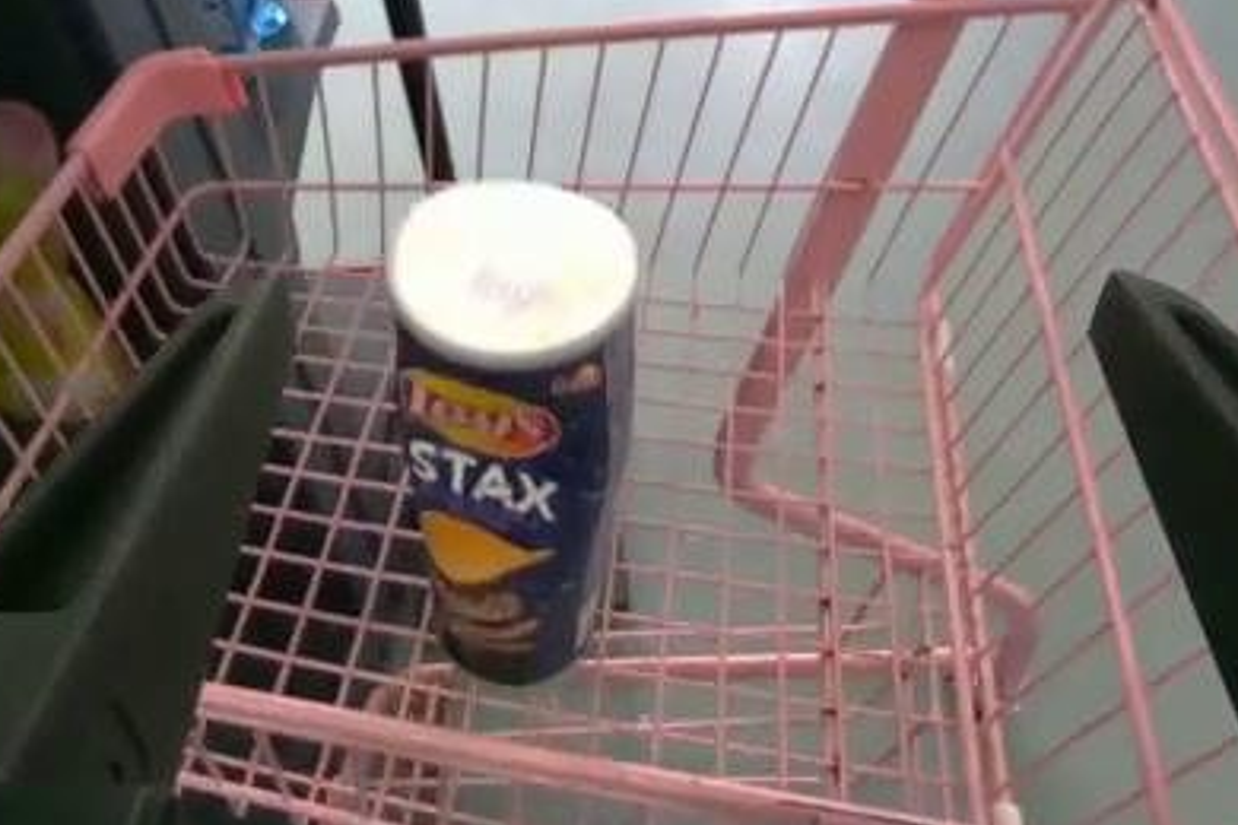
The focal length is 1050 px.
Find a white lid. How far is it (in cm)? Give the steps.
Location: (519, 258)
Opposite edges: (388, 274), (636, 274)
Size in the image = 636 - 388 = 248 px
Physical size ≈ 5.7 cm
Distance = focal length * physical size / size in the image = 1050 * 5.7 / 248 = 24.1 cm
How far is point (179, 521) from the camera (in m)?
0.089
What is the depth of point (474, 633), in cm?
33.9
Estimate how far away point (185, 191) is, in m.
0.475
